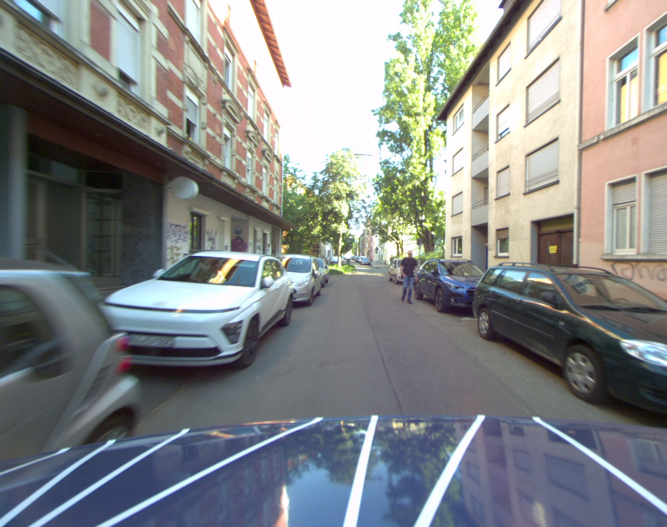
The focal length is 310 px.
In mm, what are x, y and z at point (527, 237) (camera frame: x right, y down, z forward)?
(7684, -1006, 11369)

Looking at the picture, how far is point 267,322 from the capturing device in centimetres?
563

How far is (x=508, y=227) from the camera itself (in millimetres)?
12862

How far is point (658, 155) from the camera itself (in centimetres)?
599

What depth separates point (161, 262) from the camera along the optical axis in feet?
27.5

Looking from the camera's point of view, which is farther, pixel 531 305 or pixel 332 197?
pixel 332 197

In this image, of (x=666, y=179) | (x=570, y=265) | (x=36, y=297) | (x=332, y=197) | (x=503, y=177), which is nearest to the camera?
(x=36, y=297)

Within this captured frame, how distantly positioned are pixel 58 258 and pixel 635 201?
13.5m

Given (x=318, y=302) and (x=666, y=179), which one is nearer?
(x=666, y=179)

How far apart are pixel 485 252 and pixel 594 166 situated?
9.57m

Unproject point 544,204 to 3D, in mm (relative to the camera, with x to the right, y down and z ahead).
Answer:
(7623, -2093, 10303)

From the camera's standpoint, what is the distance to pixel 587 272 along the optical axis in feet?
26.5

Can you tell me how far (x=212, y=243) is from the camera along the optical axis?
12.3 m

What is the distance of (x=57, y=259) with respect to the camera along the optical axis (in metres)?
7.94

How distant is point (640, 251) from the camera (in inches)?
253

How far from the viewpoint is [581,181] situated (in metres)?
8.52

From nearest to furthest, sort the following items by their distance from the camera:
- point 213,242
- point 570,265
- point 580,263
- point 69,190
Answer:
point 69,190 < point 580,263 < point 570,265 < point 213,242

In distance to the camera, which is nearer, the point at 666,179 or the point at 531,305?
the point at 531,305

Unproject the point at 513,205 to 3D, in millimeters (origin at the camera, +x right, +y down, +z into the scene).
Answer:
(7772, -2486, 12498)

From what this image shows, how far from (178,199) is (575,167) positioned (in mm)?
11343

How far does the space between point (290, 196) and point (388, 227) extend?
882 inches

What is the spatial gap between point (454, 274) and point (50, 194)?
11.1 metres

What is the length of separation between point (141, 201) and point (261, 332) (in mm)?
5248
